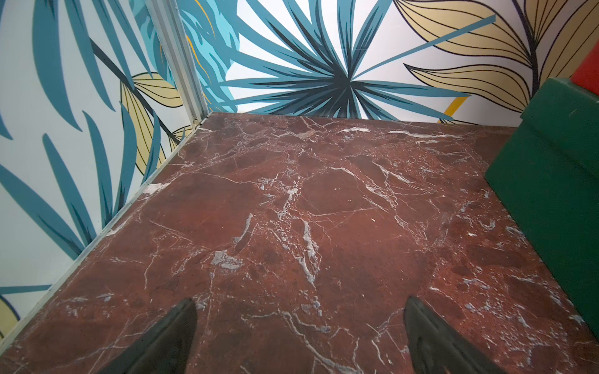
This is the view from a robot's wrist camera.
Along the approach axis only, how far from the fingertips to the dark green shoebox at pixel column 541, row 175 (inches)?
Around 5.0 in forward.
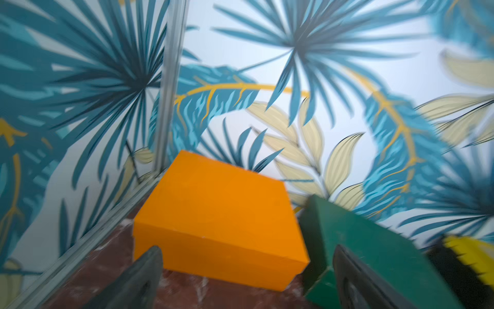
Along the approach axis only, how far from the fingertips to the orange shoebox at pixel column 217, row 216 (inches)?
Around 8.0 in forward.
